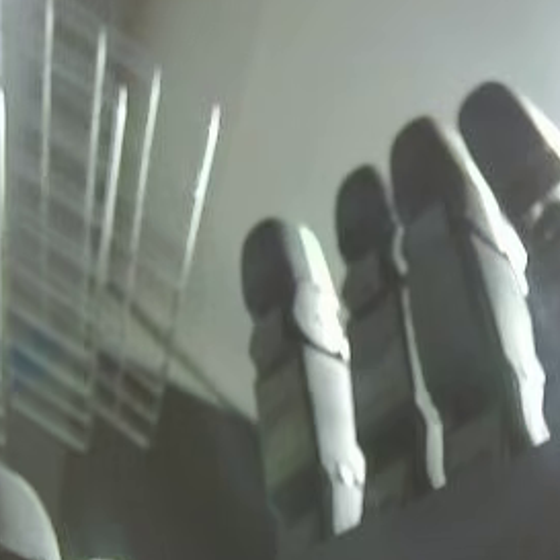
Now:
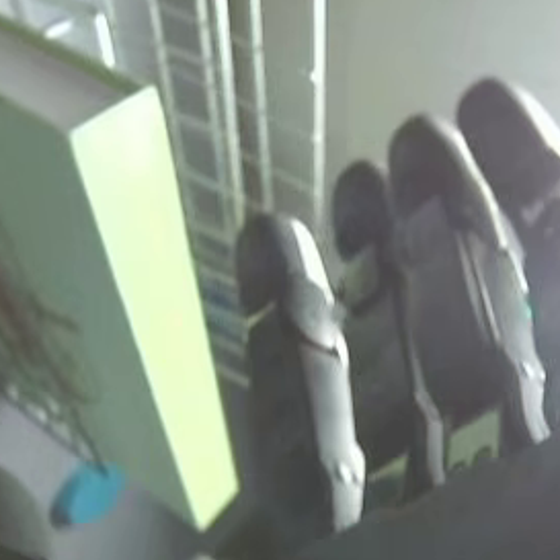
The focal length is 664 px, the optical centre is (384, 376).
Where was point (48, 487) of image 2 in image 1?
out of view
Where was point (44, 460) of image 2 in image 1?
out of view
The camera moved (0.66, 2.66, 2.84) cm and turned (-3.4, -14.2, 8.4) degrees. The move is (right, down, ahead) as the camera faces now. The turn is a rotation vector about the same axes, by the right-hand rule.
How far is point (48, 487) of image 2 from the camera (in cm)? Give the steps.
Same point in image 1: out of view, so can't triangulate
Depth ≈ 46.7 cm
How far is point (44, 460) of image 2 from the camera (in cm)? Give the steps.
Same point in image 1: out of view, so can't triangulate
Depth ≈ 44.9 cm
